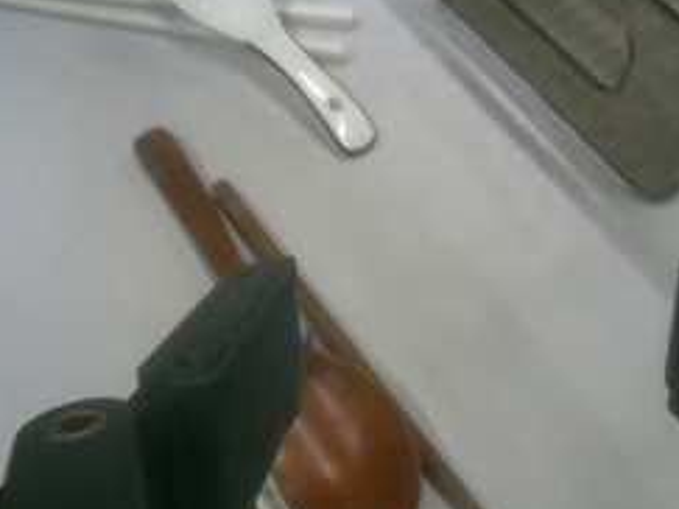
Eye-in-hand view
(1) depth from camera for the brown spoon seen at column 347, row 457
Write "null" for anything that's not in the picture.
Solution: 0.168 m
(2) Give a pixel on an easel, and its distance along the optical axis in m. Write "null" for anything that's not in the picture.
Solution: null
